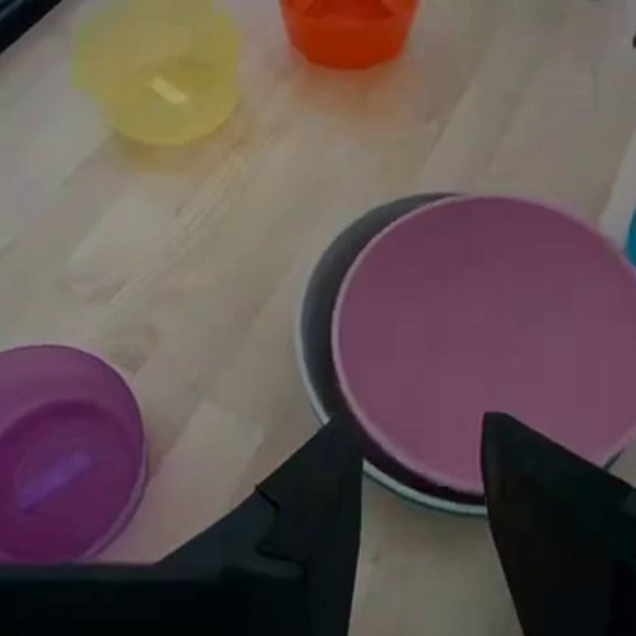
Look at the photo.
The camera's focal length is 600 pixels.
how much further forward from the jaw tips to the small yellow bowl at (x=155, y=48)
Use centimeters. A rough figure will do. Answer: Projected onto the approach axis, the distance from the fingertips to the small yellow bowl at (x=155, y=48) comes to 40 cm.
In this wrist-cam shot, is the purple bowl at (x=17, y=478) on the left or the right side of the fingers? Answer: Horizontally, the purple bowl at (x=17, y=478) is offset from the gripper to the left.
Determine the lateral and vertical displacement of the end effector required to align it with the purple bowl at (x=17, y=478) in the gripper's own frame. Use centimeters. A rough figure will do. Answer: To center the purple bowl at (x=17, y=478) on the tool axis, the gripper moves 20 cm to the left and 12 cm down.
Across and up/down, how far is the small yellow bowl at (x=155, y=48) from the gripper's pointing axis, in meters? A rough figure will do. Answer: The sideways and vertical offset from the gripper's axis to the small yellow bowl at (x=155, y=48) is 0.17 m to the left and 0.11 m up.
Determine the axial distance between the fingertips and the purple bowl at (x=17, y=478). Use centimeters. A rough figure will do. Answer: The fingertips would draw even with the purple bowl at (x=17, y=478) after a forward move of 18 cm.
